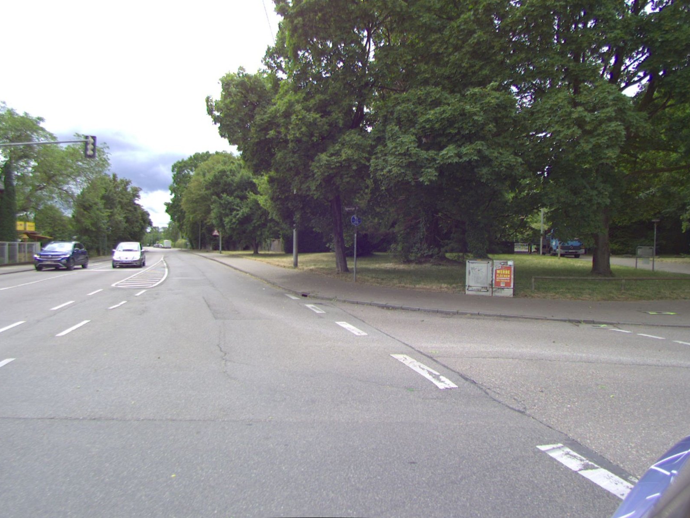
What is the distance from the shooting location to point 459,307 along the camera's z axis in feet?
37.1

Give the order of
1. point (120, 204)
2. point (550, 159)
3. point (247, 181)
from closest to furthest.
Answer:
point (550, 159)
point (247, 181)
point (120, 204)

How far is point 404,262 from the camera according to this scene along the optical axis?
27.3m

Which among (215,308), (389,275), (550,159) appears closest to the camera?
(215,308)

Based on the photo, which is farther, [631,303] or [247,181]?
[247,181]

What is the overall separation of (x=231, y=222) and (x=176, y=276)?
70.4 feet

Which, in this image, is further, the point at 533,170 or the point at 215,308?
the point at 533,170

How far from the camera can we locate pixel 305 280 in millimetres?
18153

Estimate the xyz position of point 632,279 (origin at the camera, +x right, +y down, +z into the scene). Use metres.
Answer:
(10.74, 0.72, 16.72)

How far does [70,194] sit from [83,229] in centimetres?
479

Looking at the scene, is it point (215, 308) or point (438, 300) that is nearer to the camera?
point (215, 308)

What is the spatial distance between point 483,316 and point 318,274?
11.1 m

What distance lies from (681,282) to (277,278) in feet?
50.8

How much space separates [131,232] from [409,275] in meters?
66.5

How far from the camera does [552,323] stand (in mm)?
9610

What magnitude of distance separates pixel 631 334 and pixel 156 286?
561 inches

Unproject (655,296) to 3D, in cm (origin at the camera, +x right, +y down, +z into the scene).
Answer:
(921, 108, 1330)

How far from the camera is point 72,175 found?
118ft

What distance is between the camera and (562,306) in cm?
1169

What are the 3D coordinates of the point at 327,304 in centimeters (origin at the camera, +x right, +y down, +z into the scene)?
(-52, 126, 1228)

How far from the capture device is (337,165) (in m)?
13.8

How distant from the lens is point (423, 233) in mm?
27265

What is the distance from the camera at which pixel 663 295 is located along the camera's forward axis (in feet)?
43.7
